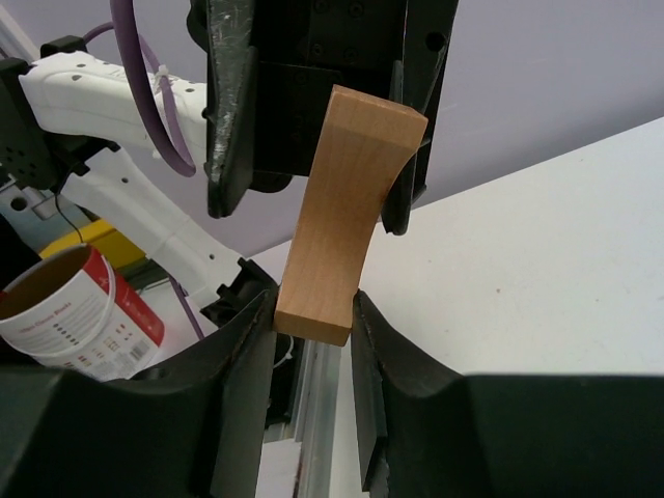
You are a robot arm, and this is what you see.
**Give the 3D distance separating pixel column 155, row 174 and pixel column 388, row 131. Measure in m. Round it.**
0.72

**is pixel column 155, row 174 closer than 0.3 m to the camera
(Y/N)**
N.

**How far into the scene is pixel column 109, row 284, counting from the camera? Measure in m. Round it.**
0.62

